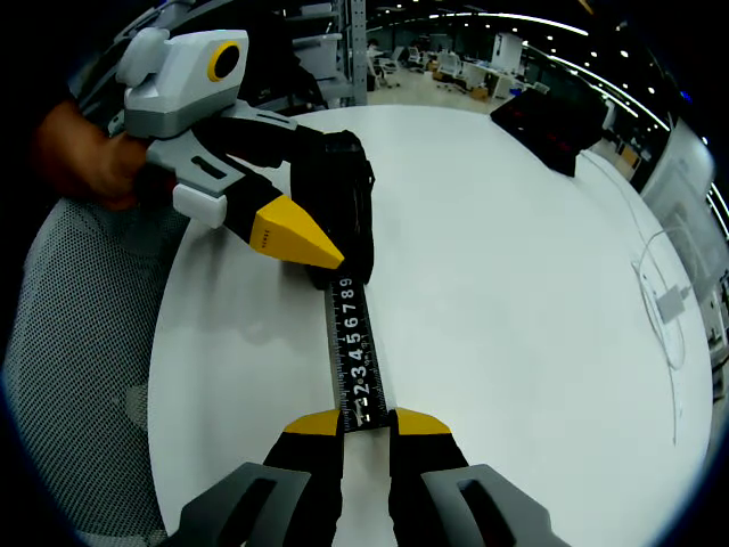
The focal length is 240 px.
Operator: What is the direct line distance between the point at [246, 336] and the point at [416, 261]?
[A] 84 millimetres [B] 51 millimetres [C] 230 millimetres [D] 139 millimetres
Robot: D
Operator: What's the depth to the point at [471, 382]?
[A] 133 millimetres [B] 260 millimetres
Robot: A
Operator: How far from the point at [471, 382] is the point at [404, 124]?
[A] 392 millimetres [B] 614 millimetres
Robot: A
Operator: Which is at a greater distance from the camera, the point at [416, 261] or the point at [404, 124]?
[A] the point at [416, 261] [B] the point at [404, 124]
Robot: B
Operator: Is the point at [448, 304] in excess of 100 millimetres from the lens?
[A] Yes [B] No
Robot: A
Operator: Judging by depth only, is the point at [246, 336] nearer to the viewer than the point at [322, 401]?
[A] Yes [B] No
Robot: B
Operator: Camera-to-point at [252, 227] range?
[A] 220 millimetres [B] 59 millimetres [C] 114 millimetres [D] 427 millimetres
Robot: C
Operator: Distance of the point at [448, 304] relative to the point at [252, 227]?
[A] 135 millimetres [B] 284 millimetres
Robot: A
